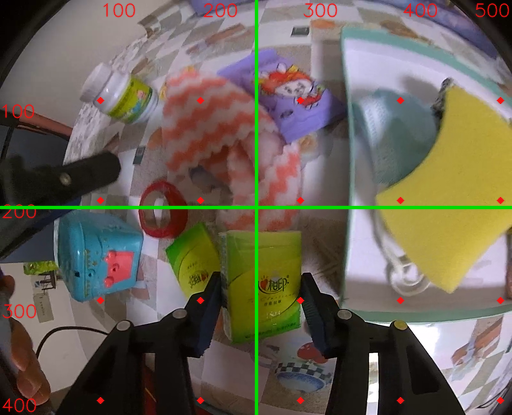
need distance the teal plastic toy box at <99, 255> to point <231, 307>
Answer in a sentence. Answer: The estimated distance from point <231, 307> to the teal plastic toy box at <99, 255> is 5.3 inches.
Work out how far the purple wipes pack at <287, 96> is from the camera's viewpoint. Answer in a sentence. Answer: The estimated depth of the purple wipes pack at <287, 96> from the camera is 4.5 inches.
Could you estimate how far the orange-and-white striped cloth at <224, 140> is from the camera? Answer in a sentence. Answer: The orange-and-white striped cloth at <224, 140> sits 4.5 inches from the camera.
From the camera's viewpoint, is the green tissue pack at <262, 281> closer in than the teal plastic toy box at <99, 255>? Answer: Yes.
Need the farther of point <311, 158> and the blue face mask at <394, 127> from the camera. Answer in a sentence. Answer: Ranking point <311, 158> and the blue face mask at <394, 127> by depth, the farther comes out as point <311, 158>.
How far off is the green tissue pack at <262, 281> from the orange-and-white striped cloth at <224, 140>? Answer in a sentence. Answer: A straight line from the orange-and-white striped cloth at <224, 140> to the green tissue pack at <262, 281> would be 3.4 inches long.
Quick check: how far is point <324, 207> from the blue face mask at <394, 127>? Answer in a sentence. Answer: The segment joining point <324, 207> and the blue face mask at <394, 127> has a length of 2.9 inches.
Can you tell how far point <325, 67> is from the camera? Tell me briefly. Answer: Point <325, 67> lies at roughly 5.1 inches from the camera.
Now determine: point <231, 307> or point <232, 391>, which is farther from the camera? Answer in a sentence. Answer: Of point <231, 307> and point <232, 391>, the one sitting further away is point <232, 391>.
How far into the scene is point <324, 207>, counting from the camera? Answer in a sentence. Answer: In this image, the depth of point <324, 207> is roughly 5.2 inches.
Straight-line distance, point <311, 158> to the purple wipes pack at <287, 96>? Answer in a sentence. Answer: Between point <311, 158> and the purple wipes pack at <287, 96>, the distance is 1.9 inches.
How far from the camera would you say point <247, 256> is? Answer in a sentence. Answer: As far as I can tell, point <247, 256> is 3.9 inches from the camera.
